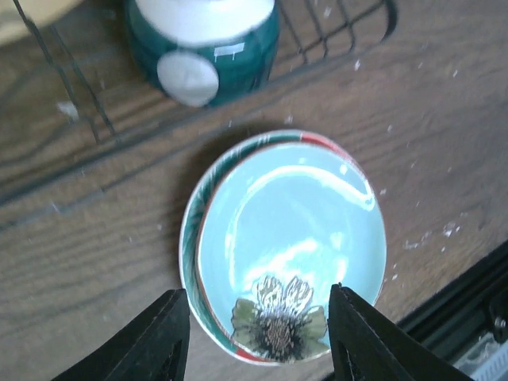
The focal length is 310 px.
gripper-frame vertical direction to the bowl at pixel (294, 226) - Down.
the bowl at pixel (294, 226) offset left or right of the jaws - Right: 1.3 inches.
